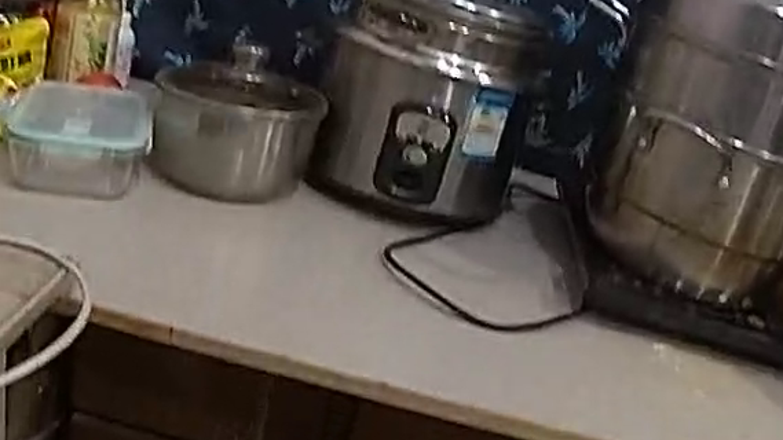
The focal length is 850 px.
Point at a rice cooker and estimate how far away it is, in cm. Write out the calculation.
Location: (431, 85)
Edge pixels: (330, 67), (525, 124)
Size in pixels = √((525 − 330)² + (124 − 67)²) = 203 px
True size ≈ 22.1 cm
Distance from the camera = focal length × true size / size in pixels = 850 × 22.1 / 203 = 92.5 cm
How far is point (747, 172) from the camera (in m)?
0.738
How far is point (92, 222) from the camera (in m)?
0.761
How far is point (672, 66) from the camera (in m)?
0.751
